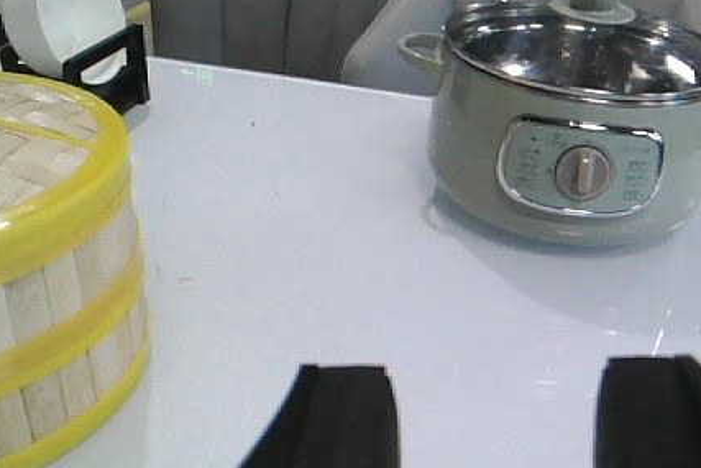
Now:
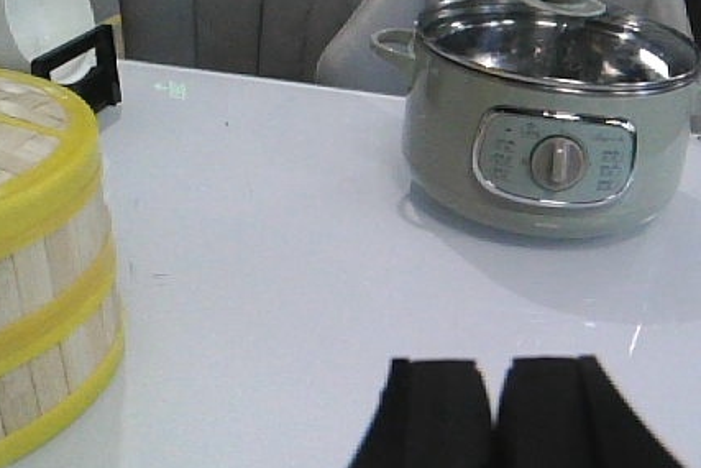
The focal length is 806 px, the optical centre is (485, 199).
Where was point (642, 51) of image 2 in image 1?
[671, 59]
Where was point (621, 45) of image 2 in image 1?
[650, 52]
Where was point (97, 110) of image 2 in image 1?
[126, 110]
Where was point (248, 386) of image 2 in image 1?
[272, 394]
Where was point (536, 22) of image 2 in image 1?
[564, 25]
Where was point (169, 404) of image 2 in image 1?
[194, 411]
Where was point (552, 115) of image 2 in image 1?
[578, 125]
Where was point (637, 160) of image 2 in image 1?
[664, 170]
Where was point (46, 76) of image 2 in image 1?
[77, 77]
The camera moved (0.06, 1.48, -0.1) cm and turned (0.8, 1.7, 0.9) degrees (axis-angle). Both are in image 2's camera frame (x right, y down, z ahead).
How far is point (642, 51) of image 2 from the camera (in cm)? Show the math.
Same point in image 1: (671, 59)
Lens distortion: small
Corrected for the turn = (671, 59) rotated by (-0.8, -1.7, -0.9) degrees = (643, 69)
Parallax in y = 69 - 51 = 18 px
Pixels from centre = 69 - 199 = -130 px
Depth = (focal length × move down - pixels from centre × move ahead) / parallax = (806 × 1.48 - (-130) × (-0.1)) / 18 = (1192.88 - 13) / 18 = 1179.88 / 18 = 65.5 cm
